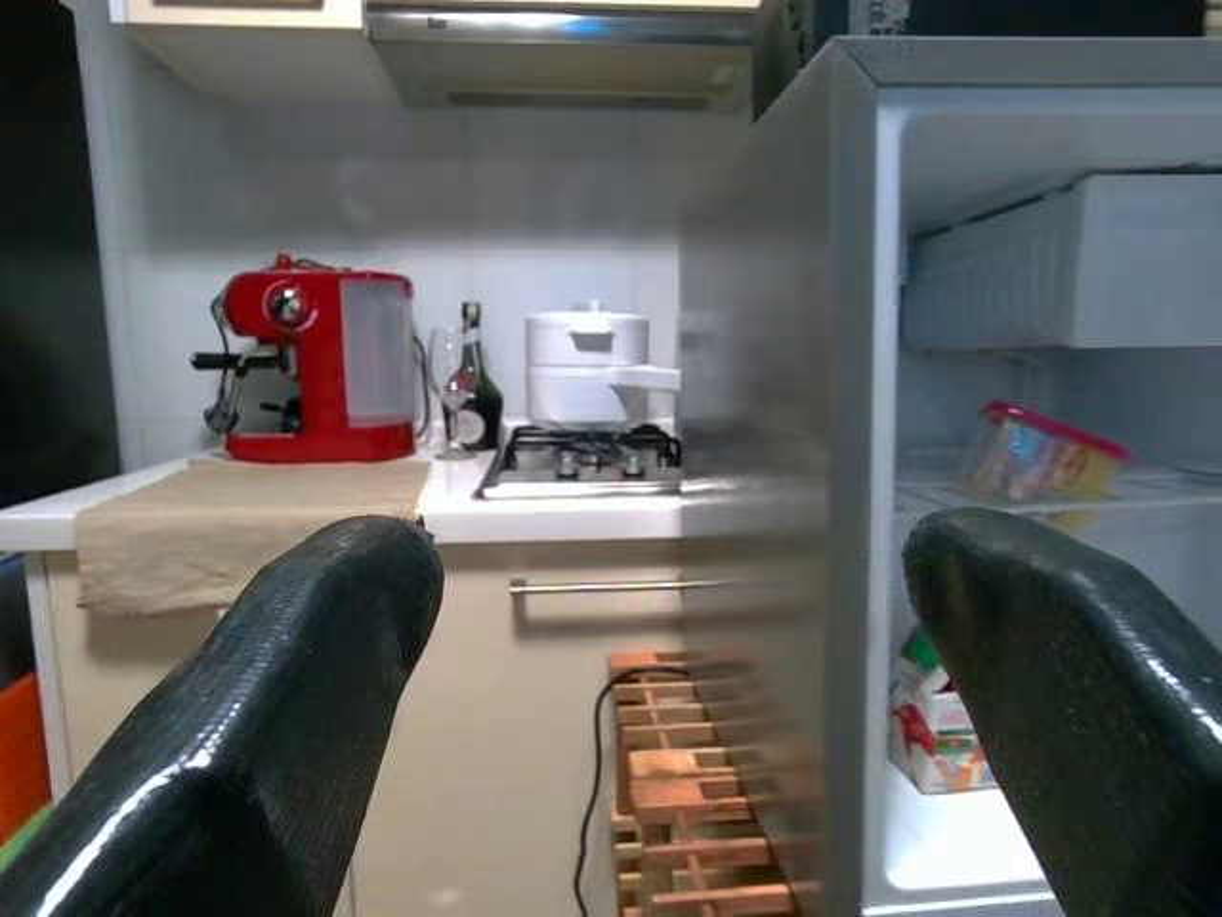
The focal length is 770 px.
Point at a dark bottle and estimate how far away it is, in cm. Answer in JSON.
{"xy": [478, 419], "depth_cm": 113.0}
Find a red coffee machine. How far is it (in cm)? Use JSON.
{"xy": [329, 325], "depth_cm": 100.6}
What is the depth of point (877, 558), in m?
0.373
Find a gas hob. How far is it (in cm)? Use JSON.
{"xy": [541, 463], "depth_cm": 93.1}
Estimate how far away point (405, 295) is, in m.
1.087
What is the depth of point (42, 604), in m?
0.743
